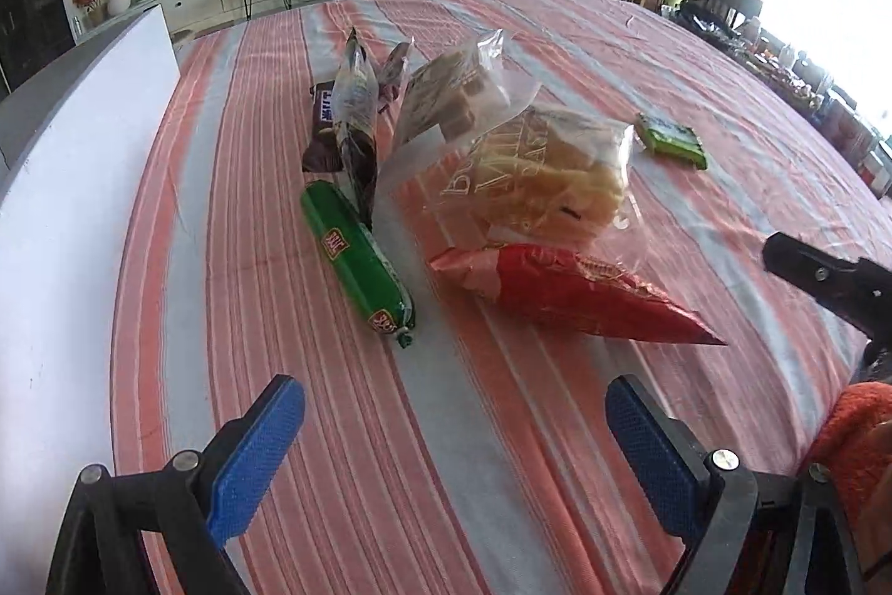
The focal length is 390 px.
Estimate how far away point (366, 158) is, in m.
0.186
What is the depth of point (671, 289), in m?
0.184
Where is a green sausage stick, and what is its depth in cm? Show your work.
Location: (372, 284)
Opposite edges: (338, 277), (380, 251)
Span in the image = √((380 − 338)² + (277 − 251)²) = 49 px
Physical span ≈ 2.1 cm
Distance from the camera = focal length × physical span ÷ span in the image = 390 × 2.1 ÷ 49 = 16.7 cm
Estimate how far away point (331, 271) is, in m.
0.181
